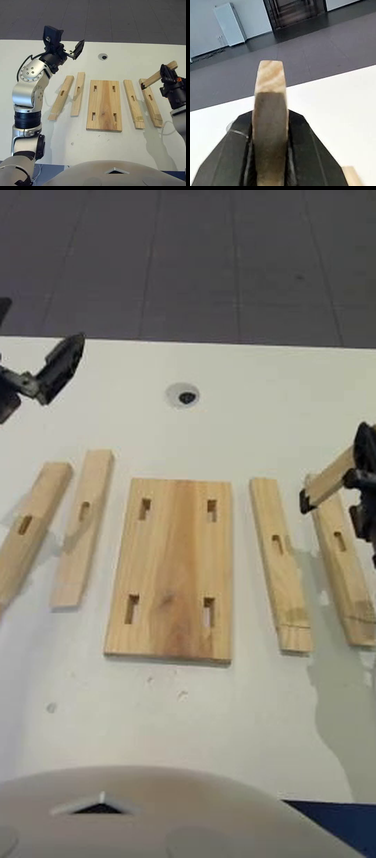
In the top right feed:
For the crossbar at 271,84 versus the surface at 363,108, the deeper object is the surface at 363,108.
Out of the surface at 358,95 and the surface at 256,97, the one further from the camera is the surface at 358,95.
From the viewpoint of this photo, the surface at 286,108 is sixty-seven millimetres away.
The camera depth at the surface at 274,133 is sixty-eight millimetres.
The picture puts the surface at 363,176 at a depth of two hundred thirty-two millimetres.
From the look of it, the surface at 248,105 is four hundred eighty-eight millimetres from the camera.
The real-world distance between the surface at 248,105 and the surface at 363,108 is approximately two hundred eighty-three millimetres.
The distance from the crossbar at 271,84 to the surface at 256,97 is nine millimetres.
